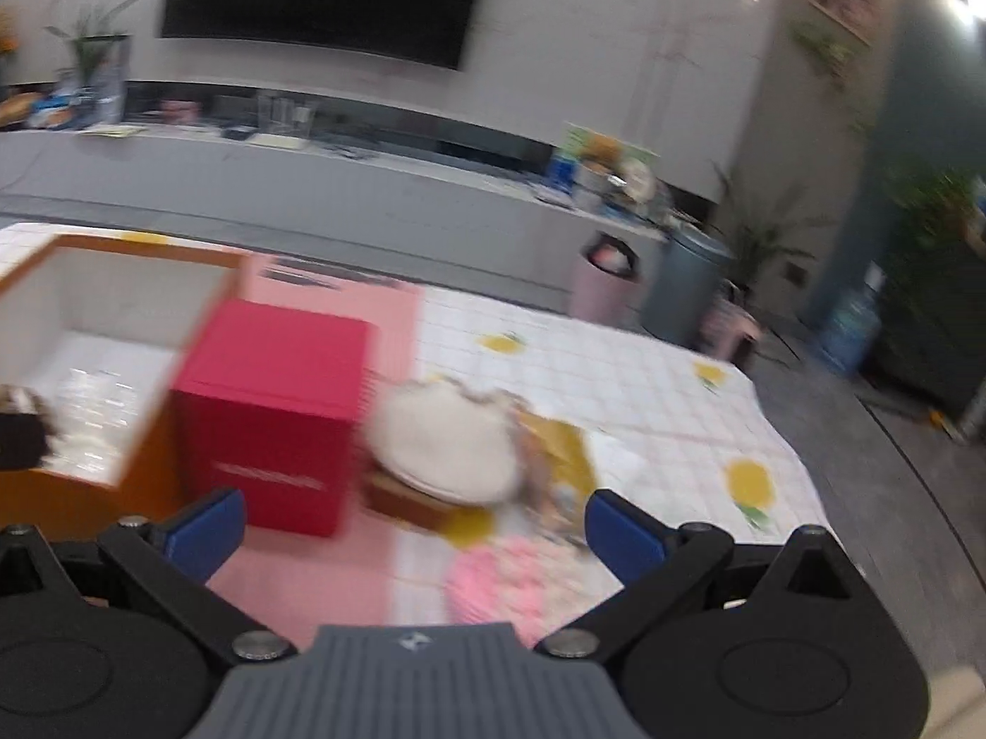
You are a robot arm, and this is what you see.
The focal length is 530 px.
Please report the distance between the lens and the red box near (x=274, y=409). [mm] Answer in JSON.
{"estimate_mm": 289}
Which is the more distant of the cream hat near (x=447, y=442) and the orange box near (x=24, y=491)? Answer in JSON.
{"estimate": "cream hat"}
